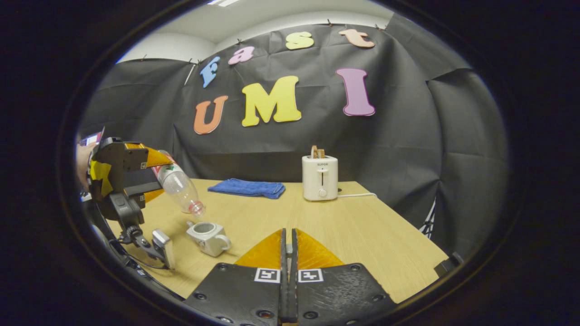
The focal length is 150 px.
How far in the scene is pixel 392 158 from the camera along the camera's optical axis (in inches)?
22.51

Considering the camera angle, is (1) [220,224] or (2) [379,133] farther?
(2) [379,133]

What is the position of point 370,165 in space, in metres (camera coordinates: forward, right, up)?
(0.634, 0.387, 0.010)

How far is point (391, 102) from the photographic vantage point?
1.671 ft

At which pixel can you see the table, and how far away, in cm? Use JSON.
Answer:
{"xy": [362, 226], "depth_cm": 29.4}

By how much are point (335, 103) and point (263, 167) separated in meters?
0.531

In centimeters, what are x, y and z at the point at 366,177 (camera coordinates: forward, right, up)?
(65.7, 37.7, -6.2)

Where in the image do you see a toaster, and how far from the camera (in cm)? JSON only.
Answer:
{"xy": [320, 177], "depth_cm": 48.0}

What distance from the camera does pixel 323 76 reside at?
24.18 inches

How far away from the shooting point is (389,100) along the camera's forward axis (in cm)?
51.1

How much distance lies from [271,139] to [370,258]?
0.717m

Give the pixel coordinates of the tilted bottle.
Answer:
[180,188]

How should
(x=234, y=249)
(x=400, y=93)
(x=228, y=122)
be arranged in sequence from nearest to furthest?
(x=234, y=249) → (x=400, y=93) → (x=228, y=122)

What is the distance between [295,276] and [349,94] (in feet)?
2.395

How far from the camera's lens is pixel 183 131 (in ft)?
2.916

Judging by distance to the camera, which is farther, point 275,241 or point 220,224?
point 220,224

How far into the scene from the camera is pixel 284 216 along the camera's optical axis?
396 mm

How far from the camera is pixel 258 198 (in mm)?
552

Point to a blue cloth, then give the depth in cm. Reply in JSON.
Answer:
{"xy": [247, 187], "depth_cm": 62.6}

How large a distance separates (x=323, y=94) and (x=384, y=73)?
38.8 cm

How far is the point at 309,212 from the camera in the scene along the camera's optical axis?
0.413m
